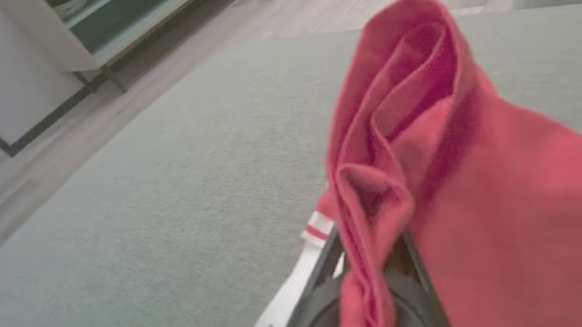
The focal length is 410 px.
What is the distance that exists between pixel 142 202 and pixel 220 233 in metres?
0.121

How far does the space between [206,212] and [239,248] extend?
0.057 meters

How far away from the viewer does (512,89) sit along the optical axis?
250 millimetres

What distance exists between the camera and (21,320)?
36.7 centimetres

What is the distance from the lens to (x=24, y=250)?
1.484ft

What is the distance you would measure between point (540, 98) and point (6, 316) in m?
0.456

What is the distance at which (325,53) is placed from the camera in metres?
0.438

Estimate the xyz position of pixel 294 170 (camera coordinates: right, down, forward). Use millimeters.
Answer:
(3, 5, 302)

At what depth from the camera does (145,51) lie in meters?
2.363

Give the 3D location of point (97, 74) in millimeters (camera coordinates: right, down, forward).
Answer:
(-921, -428, 2202)

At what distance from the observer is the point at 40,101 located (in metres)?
2.065

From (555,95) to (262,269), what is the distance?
205 mm

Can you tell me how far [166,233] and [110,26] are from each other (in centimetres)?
198.3

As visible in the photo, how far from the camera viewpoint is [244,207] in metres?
0.301

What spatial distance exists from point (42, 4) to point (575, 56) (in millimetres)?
2016

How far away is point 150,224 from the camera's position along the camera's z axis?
351 mm

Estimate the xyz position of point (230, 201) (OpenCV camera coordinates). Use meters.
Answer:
(-0.044, 0.028, 0.316)

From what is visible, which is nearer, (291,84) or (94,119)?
(291,84)

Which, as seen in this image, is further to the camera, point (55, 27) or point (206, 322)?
point (55, 27)

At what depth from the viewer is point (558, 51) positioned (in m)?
0.260

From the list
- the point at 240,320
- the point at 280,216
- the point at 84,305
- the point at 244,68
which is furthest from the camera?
the point at 244,68

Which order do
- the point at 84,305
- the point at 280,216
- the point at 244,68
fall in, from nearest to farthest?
the point at 280,216 → the point at 84,305 → the point at 244,68
